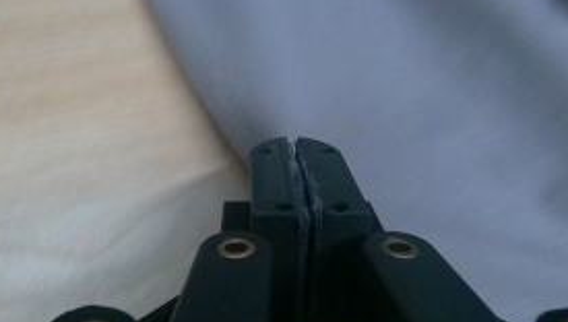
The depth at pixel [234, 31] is 6 inches.
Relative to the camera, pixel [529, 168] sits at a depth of 6 inches.
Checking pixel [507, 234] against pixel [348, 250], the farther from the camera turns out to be pixel [507, 234].
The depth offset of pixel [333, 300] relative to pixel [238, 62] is -2 inches.
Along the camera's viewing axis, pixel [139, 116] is 5 inches out.
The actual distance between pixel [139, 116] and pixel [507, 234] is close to 4 inches.
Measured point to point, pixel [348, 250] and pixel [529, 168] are 4 inches apart.
